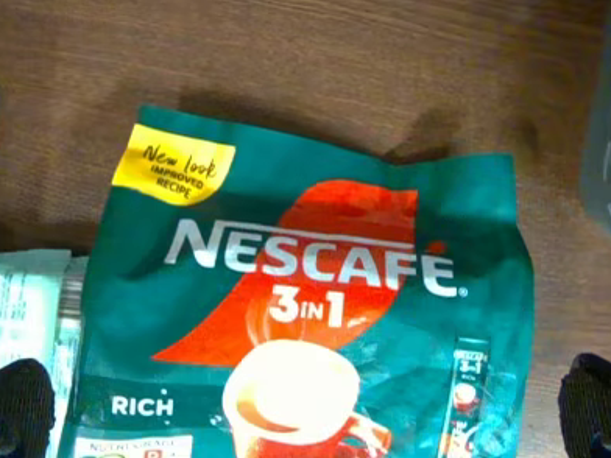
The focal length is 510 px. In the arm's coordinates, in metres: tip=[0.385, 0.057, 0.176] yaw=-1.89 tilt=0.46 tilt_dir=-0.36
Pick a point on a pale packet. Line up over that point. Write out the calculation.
Pale packet: pixel (22, 313)
Spot straight below the gripper: (309, 289)
Offset right in the picture ~ -0.135 m
Offset up in the picture ~ -0.017 m
Picture right, in the arm's axes = (cos(yaw), sin(yaw)) = (cos(-1.89), sin(-1.89)) = (-0.314, -0.949)
Picture up, in the arm's axes = (-sin(yaw), cos(yaw)) = (0.949, -0.314)
Move = offset right * picture right + offset up * picture up = -0.135 * (-0.314, -0.949) + (-0.017) * (0.949, -0.314) = (0.026, 0.133) m
Goal = tip + move = (0.385, 0.057) + (0.026, 0.133) = (0.411, 0.190) m
Length of the move = sqrt(0.026**2 + 0.133**2) = 0.136 m
Lined up before the move (within 0.02 m)? 0.136 >= 0.02, so no
